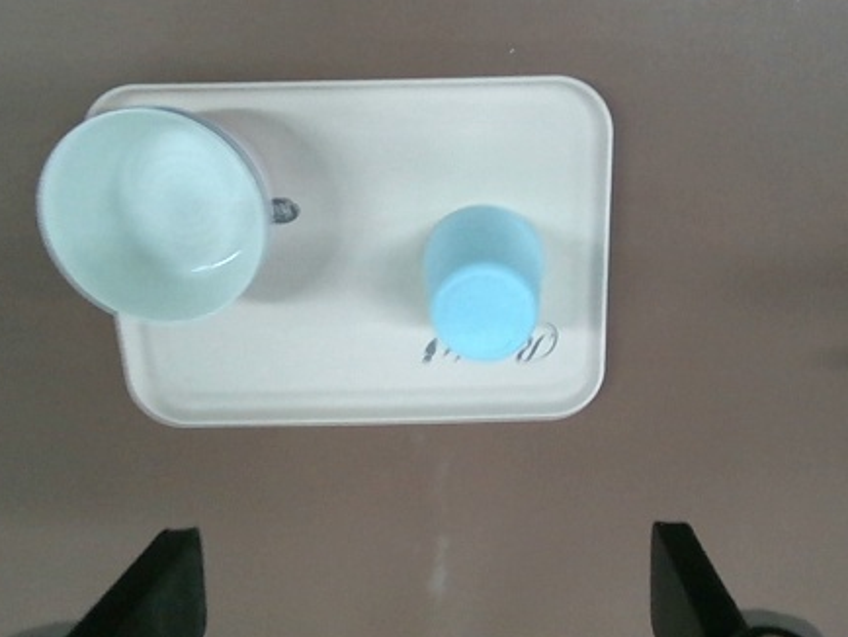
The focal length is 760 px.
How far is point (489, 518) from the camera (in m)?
0.534
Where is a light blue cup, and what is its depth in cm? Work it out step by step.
Location: (483, 253)
Endpoints: (426, 283), (540, 283)
Apparent size = 540 − 426 = 114 px
Physical size ≈ 6.0 cm
Depth = focal length × physical size ÷ apparent size = 760 × 6.0 ÷ 114 = 40.0 cm
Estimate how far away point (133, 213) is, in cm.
43.9
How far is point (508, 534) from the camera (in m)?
0.538
